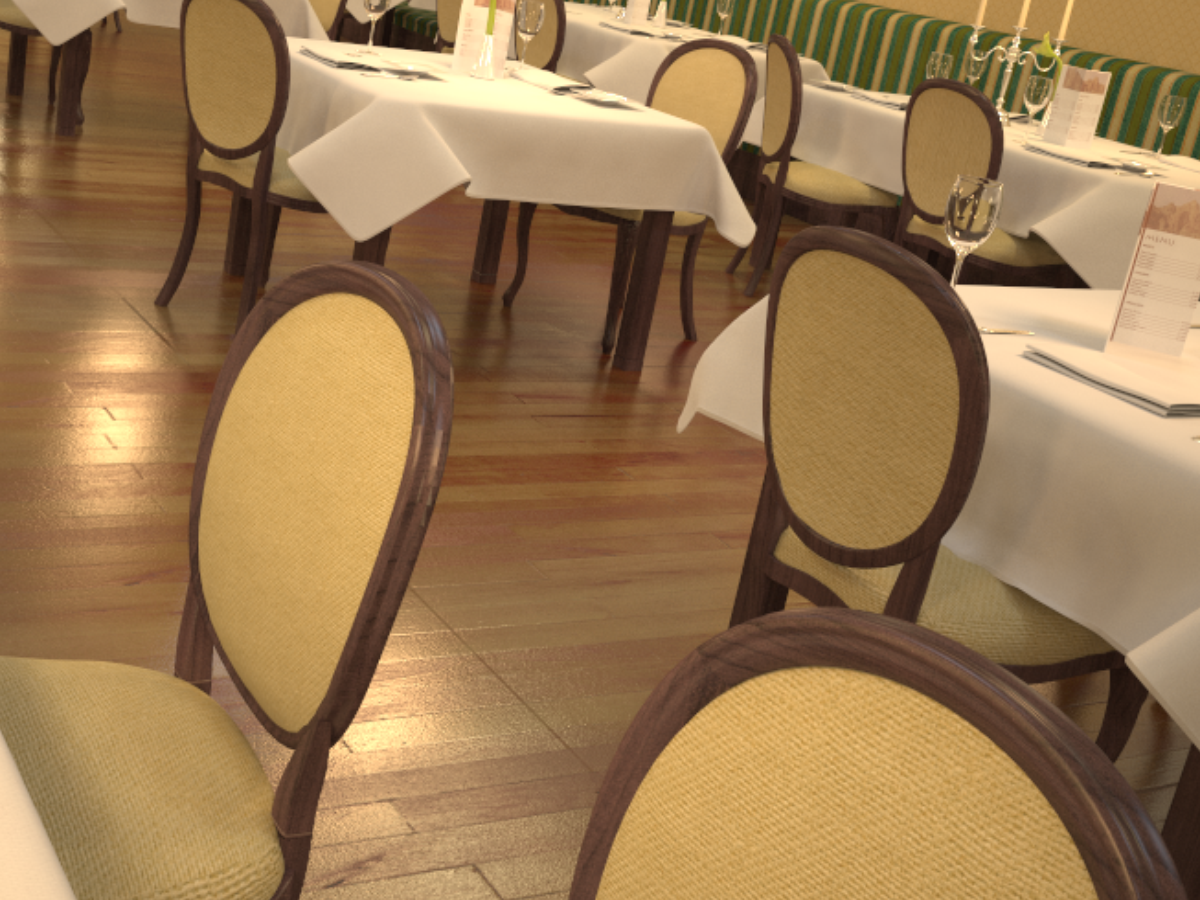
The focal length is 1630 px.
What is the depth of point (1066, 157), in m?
5.394
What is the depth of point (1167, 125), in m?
5.845
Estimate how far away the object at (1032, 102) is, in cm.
564.7
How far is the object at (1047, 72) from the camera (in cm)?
597.9
